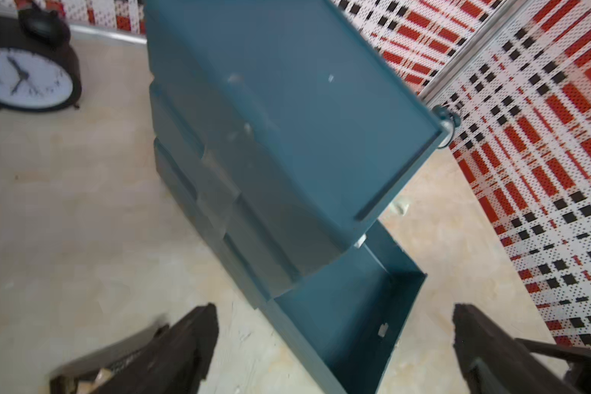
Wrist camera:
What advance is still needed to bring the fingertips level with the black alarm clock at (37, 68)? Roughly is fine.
Something like 23 centimeters.

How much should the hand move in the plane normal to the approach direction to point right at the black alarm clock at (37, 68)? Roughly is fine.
Go 31 centimeters to the left and 6 centimeters up.

